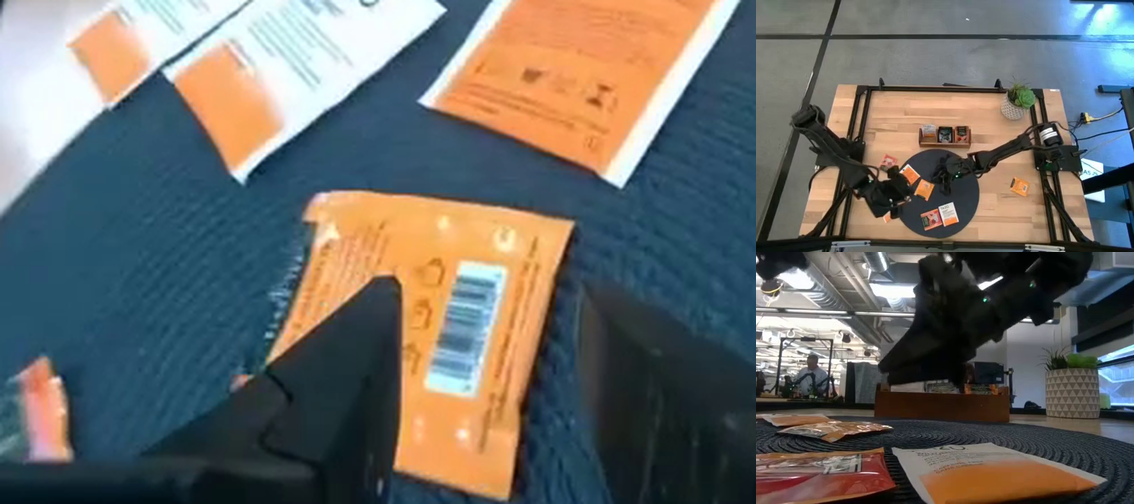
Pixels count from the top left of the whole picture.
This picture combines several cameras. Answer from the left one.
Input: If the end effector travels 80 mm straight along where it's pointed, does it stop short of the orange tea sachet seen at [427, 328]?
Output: nope
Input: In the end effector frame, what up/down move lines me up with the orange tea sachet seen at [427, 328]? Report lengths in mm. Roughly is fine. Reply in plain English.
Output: Offset is 33 mm down.
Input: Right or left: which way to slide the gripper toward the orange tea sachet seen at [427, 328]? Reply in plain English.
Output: Left, I think.
